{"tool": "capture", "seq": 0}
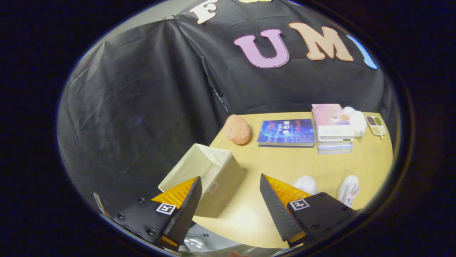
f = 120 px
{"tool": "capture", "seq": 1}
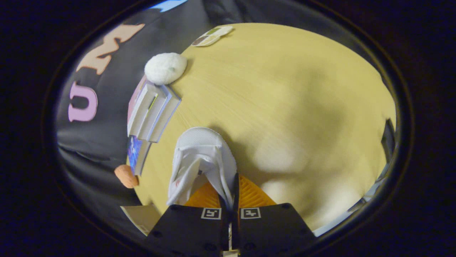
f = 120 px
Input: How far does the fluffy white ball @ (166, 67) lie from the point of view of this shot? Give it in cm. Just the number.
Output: 23.3
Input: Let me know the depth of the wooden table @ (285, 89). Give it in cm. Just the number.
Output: 16.0
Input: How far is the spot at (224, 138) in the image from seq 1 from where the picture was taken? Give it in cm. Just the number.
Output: 19.5
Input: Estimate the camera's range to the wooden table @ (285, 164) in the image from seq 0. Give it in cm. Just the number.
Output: 38.5
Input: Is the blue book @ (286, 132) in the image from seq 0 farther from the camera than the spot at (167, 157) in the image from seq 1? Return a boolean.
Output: True
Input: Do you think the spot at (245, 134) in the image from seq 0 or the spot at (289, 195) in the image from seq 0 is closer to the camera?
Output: spot at (289, 195) in the image from seq 0
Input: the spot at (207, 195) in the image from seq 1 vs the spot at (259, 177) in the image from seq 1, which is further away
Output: spot at (259, 177) in the image from seq 1
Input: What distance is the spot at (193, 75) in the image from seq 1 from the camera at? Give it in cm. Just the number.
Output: 27.7
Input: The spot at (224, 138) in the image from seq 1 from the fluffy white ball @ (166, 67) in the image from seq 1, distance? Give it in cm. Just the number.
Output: 27.1
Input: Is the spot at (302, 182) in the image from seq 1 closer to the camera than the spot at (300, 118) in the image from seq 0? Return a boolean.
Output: True
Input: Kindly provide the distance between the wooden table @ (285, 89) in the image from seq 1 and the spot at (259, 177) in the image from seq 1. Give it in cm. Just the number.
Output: 16.0
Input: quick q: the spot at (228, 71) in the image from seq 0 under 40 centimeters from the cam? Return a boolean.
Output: False
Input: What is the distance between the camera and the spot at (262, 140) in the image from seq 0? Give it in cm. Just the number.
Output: 49.3
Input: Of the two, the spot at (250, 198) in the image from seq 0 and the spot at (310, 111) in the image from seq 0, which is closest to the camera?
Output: spot at (250, 198) in the image from seq 0
